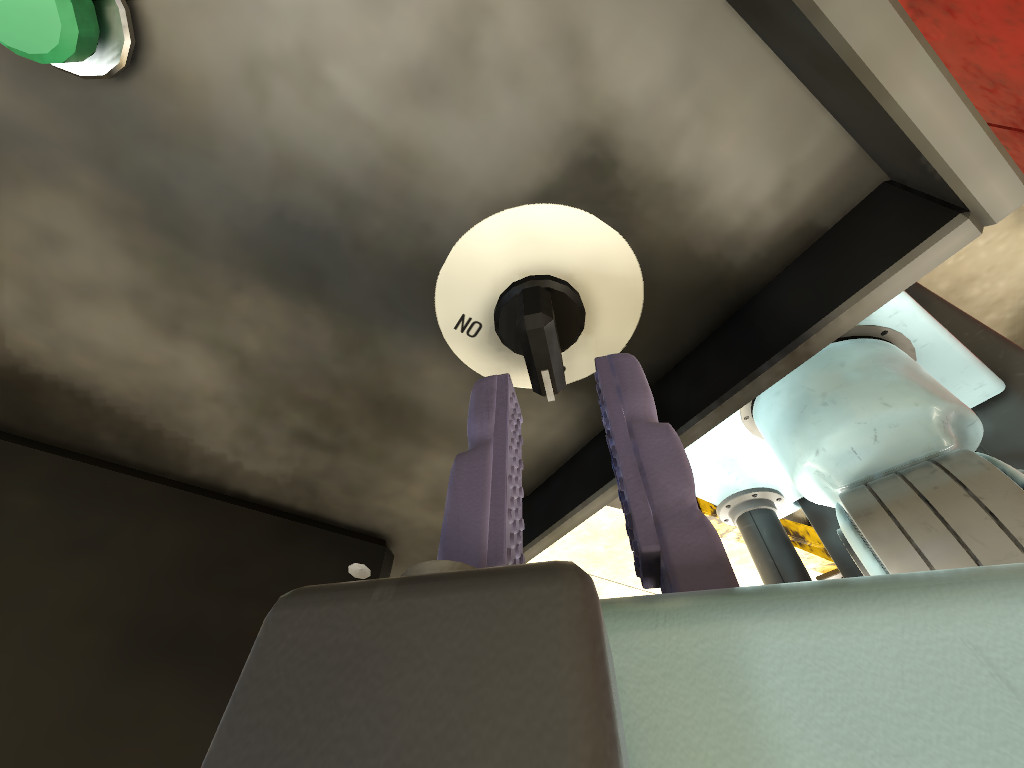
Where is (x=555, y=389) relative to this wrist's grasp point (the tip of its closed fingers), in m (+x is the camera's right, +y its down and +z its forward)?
(0.012, -0.001, 0.011)

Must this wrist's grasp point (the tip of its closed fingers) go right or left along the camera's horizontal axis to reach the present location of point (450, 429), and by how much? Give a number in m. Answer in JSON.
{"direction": "left", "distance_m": 0.030}

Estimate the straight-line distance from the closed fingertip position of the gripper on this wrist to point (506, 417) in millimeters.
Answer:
19

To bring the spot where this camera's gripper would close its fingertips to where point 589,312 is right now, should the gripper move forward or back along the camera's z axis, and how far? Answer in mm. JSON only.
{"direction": "forward", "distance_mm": 28}

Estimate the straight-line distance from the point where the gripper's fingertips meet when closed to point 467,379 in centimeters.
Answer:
5.5

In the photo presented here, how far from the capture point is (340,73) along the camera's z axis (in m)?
0.103

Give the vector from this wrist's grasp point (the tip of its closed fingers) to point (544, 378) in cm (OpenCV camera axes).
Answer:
(0.8, -0.4, 0.8)

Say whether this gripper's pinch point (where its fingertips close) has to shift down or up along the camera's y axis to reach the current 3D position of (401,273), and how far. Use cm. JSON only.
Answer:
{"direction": "up", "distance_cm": 4.0}

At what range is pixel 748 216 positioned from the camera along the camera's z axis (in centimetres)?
12.6

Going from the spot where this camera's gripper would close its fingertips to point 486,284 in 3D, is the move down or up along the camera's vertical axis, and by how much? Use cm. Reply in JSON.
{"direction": "up", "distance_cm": 3.6}

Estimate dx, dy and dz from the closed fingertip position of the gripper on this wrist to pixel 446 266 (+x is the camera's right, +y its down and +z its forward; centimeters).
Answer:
(-2.3, -4.1, 1.7)

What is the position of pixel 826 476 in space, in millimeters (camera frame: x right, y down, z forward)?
(276, 81, 358)

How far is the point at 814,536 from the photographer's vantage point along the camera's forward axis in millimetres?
1626

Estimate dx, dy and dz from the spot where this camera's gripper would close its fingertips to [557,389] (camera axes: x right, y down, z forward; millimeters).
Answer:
(13, -1, 12)

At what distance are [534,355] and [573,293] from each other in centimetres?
2.8

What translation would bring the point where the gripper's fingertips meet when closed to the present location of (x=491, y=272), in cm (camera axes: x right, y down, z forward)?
(-0.9, -4.0, 1.8)

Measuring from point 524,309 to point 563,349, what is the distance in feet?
0.110

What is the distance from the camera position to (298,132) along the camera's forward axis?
0.367 feet

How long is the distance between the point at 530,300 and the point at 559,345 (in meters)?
0.020

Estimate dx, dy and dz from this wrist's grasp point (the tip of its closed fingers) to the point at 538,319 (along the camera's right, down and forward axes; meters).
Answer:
(0.006, -0.021, -0.004)
